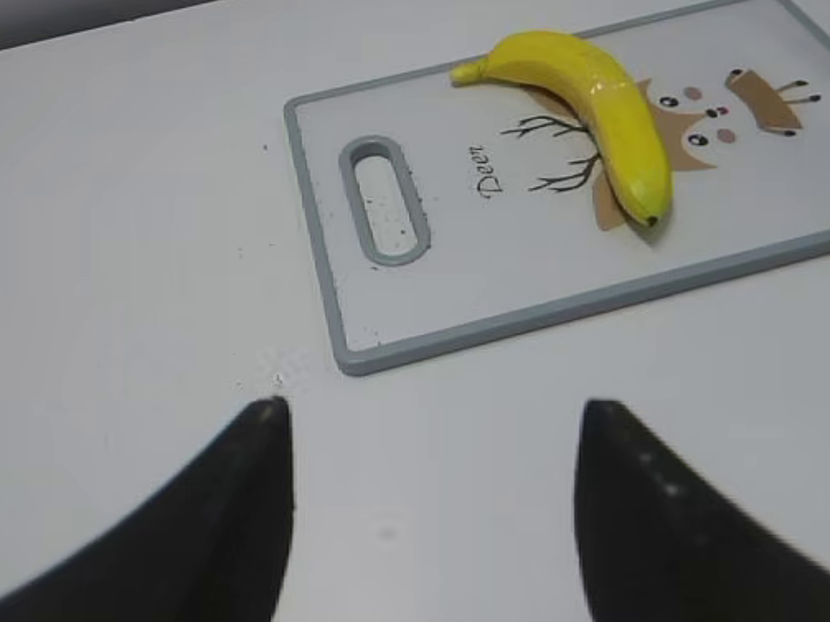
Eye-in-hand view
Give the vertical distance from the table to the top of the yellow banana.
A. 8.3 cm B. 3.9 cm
B.
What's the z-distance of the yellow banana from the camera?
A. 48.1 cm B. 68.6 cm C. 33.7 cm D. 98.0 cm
A.
